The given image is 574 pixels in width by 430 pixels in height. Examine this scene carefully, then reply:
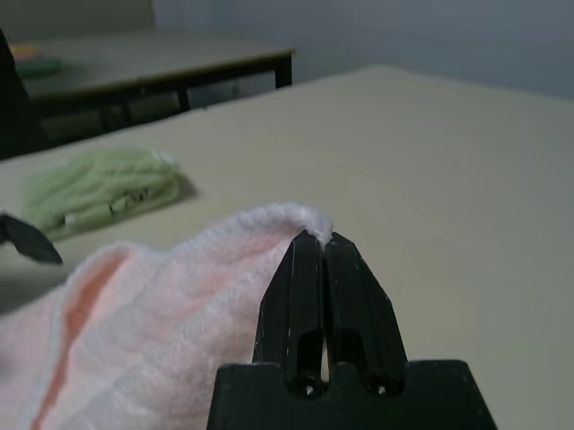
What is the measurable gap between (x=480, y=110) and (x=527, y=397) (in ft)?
2.201

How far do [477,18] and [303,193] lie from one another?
3.418 ft

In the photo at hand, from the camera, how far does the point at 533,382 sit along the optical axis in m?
0.242

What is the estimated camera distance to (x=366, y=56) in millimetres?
1469

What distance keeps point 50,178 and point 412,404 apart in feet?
1.602

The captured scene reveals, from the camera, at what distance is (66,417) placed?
0.190 meters

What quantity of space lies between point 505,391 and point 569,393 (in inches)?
1.63

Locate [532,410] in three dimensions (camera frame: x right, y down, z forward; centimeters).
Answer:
(16.3, 12.8, 22.7)

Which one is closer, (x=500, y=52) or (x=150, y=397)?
(x=150, y=397)

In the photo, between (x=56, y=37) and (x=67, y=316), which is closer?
(x=67, y=316)

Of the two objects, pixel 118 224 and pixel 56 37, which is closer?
pixel 118 224

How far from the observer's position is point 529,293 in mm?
311

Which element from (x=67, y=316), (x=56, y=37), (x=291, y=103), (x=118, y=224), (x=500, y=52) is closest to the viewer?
(x=67, y=316)

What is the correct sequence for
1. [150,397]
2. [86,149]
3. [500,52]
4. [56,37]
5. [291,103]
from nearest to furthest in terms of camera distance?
[150,397], [86,149], [291,103], [500,52], [56,37]

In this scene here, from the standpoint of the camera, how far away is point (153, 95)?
110.3 cm

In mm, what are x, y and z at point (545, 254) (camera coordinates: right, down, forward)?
(268, 41, 354)

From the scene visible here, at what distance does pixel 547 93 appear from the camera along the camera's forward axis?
1.031 meters

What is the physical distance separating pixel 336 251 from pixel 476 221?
14.05 inches

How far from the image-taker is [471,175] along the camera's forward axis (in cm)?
50.1

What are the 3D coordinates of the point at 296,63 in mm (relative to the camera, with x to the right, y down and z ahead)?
(75, -775, 1801)

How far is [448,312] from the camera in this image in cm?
29.5

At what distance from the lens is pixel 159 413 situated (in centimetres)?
15.7

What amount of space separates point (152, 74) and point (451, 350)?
1.117m
